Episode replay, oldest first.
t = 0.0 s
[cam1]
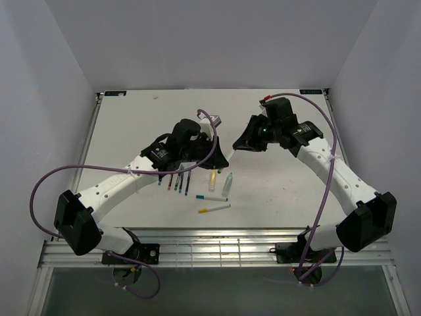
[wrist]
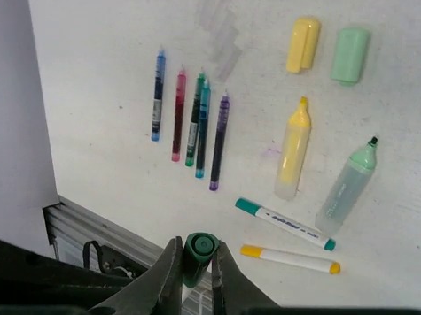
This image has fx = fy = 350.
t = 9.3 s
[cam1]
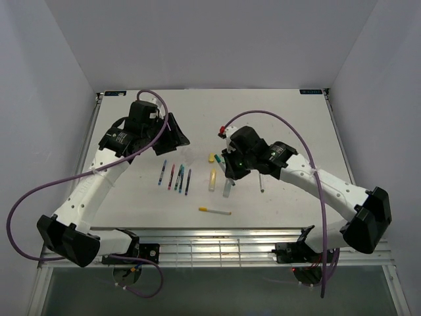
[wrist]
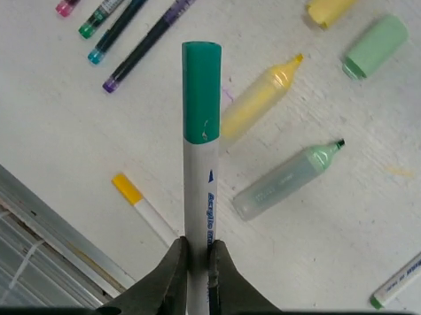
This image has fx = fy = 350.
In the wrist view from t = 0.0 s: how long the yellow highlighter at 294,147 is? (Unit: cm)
~10.4 centimeters
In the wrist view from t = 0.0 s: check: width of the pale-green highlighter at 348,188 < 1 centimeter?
no
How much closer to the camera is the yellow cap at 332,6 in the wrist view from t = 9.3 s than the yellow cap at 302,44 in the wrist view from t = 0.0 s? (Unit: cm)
5.8 centimeters
